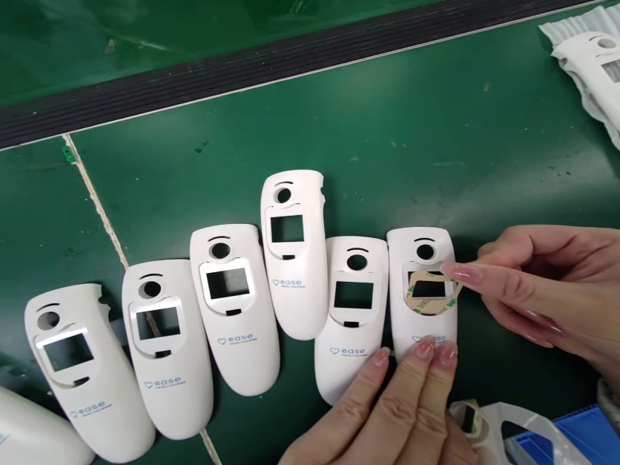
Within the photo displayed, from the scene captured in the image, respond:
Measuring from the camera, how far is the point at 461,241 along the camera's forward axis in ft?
0.495

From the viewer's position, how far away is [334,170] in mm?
161

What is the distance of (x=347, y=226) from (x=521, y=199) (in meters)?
0.129

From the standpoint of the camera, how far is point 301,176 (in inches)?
5.40

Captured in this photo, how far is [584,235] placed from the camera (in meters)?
0.096

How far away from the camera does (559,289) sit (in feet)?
0.281

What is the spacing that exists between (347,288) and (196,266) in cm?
9.4

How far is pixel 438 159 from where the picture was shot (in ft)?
0.511

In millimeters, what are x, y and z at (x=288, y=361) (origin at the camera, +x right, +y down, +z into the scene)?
(-13, 110, 153)

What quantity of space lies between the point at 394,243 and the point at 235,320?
0.115 metres

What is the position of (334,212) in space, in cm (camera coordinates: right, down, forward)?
(1.7, -1.9, 15.7)

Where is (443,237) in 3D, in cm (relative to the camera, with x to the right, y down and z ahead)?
(8.8, 0.5, 14.4)

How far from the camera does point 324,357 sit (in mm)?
139

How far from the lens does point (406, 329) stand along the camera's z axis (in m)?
0.142

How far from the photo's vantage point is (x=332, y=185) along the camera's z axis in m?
0.160
